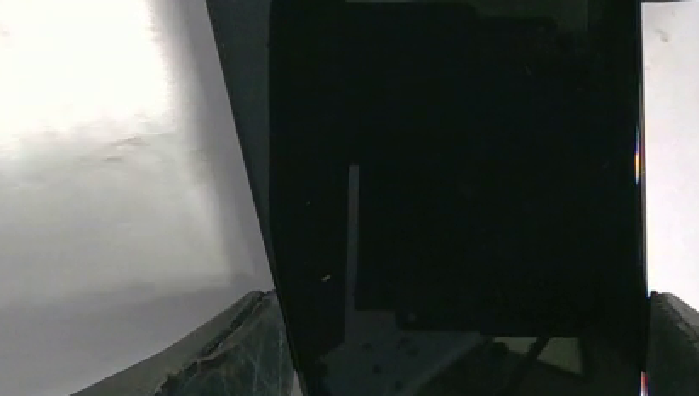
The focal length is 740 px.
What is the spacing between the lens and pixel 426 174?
13.0 cm

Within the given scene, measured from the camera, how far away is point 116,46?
0.442 ft

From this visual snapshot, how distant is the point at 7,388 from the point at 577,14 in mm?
114

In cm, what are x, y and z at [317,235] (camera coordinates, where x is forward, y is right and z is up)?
(13.6, -0.5, -0.7)

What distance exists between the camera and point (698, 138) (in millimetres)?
232

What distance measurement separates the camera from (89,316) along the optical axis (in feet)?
0.455

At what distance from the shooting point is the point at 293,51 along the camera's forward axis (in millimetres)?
129

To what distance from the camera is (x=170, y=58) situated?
5.50 inches

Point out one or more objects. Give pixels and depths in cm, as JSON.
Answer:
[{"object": "phone", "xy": [453, 181], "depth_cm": 13.0}]

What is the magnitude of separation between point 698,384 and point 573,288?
0.032m

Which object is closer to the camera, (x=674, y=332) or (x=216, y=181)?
(x=674, y=332)

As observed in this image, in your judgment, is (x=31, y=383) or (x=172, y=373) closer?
(x=172, y=373)

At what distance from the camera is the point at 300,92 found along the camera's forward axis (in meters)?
0.131

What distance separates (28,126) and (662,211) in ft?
0.595

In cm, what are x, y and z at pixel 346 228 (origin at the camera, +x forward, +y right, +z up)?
(13.5, 0.0, -0.6)

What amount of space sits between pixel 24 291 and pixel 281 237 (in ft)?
0.140

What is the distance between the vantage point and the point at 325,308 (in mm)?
139
